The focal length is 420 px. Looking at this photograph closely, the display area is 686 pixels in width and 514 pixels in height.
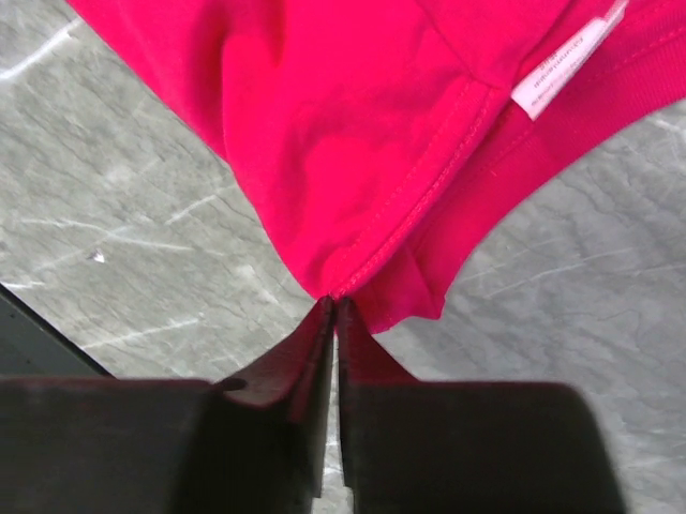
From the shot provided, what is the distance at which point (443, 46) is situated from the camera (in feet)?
0.374

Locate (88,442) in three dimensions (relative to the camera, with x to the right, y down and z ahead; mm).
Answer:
(-19, 14, 31)

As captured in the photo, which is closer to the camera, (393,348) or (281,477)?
(281,477)

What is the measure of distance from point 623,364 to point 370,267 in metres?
0.105

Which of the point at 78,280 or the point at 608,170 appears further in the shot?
the point at 78,280

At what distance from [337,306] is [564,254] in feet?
0.261

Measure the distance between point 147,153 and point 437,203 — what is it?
0.116m

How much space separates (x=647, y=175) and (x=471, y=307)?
0.072 metres

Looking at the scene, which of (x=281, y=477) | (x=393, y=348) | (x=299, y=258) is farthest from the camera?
(x=393, y=348)

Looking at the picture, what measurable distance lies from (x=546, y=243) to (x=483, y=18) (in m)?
0.074

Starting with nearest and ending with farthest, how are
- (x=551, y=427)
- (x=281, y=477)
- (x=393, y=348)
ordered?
(x=551, y=427), (x=281, y=477), (x=393, y=348)

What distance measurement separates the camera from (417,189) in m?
0.128

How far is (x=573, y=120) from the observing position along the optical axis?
0.392 ft

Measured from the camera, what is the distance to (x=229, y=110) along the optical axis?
13.5cm

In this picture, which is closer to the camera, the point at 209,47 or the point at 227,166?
the point at 209,47

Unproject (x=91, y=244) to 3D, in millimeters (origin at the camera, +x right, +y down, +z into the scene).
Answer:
(-124, -5, 199)

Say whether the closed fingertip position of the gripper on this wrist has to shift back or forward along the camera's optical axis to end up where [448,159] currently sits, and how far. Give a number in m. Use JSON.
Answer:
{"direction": "back", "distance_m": 0.026}

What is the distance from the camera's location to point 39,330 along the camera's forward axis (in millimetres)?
243

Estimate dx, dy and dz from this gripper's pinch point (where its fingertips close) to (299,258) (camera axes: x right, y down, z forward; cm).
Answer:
(-1.3, -1.7, 0.0)

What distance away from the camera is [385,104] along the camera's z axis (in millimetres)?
123

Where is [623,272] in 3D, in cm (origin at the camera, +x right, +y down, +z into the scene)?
(9.2, 0.6, 14.1)

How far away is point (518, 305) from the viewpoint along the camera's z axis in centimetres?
15.6

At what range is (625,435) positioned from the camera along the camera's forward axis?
171 mm

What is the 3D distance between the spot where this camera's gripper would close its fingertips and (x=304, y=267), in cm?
1.8

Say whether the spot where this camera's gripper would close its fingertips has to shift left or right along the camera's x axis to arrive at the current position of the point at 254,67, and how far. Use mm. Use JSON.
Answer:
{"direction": "left", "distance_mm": 24}

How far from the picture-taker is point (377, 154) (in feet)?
0.427

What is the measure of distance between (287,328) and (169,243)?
65 millimetres
